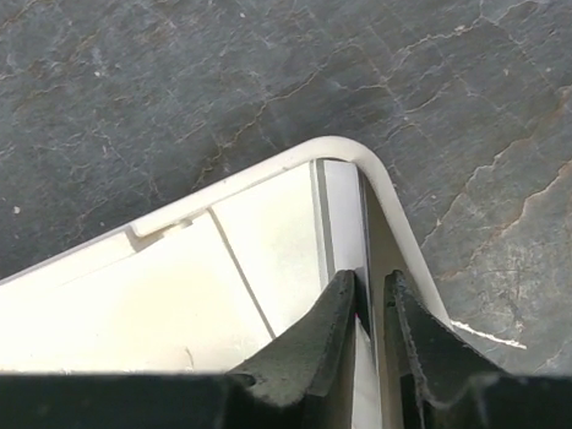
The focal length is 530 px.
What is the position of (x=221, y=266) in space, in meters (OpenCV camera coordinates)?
(-0.025, 0.021, 0.217)

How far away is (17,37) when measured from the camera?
212 millimetres

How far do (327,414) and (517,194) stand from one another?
14.7cm

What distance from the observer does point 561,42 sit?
0.173 metres

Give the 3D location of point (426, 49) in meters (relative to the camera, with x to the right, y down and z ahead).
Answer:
(0.050, -0.059, 0.183)

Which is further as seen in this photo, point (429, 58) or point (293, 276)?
point (293, 276)

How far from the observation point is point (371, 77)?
189mm

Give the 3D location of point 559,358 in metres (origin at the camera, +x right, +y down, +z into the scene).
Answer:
(0.109, 0.058, 0.196)

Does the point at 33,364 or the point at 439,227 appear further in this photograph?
the point at 33,364

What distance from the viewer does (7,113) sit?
219 millimetres

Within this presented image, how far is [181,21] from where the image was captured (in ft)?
0.651

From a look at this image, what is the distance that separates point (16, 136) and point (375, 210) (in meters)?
0.139

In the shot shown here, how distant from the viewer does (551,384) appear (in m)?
0.032

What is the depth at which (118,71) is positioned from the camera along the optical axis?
0.207 meters

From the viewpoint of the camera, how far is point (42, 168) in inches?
8.71

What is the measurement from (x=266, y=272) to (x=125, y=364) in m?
0.076

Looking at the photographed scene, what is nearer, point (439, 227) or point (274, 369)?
point (274, 369)

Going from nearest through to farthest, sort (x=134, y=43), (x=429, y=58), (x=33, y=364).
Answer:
(x=429, y=58) < (x=134, y=43) < (x=33, y=364)

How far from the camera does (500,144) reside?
0.604 feet

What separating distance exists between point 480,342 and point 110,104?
0.553ft

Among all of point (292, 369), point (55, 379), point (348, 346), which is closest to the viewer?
point (55, 379)

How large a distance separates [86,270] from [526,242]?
0.174 metres

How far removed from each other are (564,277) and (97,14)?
199 mm
